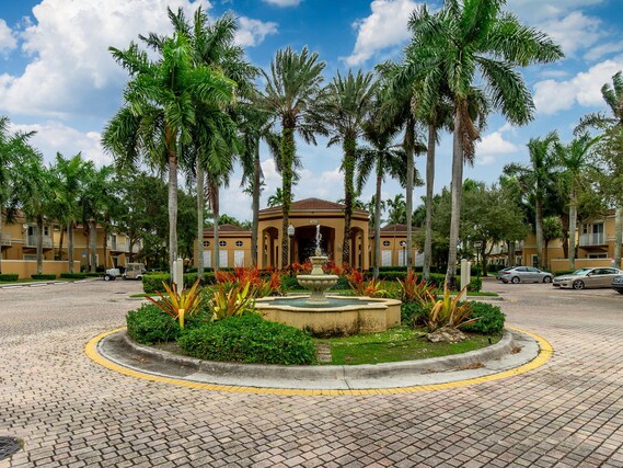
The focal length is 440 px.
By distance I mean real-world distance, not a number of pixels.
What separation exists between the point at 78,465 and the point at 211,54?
2107 cm

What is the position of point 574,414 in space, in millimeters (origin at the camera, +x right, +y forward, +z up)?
(2896, 4797, -1990)

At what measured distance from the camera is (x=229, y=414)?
15.8ft

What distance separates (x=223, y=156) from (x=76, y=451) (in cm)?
1719

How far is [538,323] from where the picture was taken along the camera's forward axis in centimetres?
1151

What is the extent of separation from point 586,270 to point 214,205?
77.3 ft

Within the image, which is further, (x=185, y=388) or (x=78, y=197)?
(x=78, y=197)

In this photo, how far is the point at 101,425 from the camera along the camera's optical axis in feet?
14.8

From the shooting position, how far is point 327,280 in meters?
10.0

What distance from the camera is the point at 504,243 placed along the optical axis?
196ft

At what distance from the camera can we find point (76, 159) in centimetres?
4272

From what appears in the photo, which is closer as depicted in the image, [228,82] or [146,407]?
[146,407]

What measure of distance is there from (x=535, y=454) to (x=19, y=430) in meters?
4.91

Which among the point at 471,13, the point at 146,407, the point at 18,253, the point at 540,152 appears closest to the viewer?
the point at 146,407

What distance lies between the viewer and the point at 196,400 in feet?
17.4

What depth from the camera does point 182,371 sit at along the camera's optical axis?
6532 mm

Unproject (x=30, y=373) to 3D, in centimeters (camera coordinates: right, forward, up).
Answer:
(-419, 662, -207)

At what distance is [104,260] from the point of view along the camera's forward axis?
2316 inches

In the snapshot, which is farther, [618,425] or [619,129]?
[619,129]

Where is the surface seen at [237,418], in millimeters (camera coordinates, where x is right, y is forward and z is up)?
(-795, 4717, -1968)

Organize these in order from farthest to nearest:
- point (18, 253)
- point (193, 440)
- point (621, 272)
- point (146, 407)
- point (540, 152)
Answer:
point (18, 253), point (540, 152), point (621, 272), point (146, 407), point (193, 440)

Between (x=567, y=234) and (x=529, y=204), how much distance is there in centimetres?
618

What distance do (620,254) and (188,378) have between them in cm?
3215
